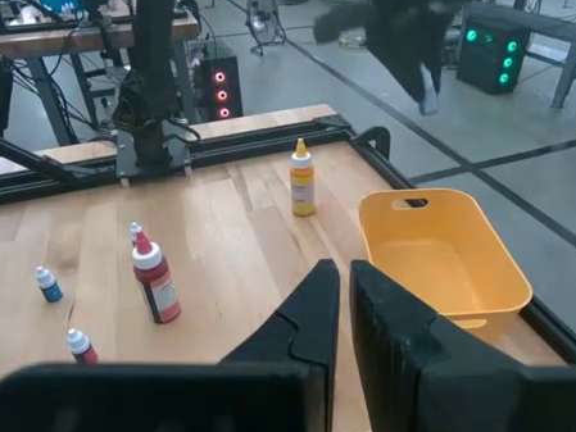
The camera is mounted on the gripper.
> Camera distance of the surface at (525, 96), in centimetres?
roughly 324.6 centimetres
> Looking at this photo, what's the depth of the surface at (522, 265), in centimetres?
roughly 167.2 centimetres
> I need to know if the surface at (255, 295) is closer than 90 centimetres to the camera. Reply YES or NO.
YES
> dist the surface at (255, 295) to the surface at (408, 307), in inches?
roughly 17.4 inches
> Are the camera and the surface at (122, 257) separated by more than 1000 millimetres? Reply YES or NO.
NO
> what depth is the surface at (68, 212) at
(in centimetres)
roughly 67.4 centimetres
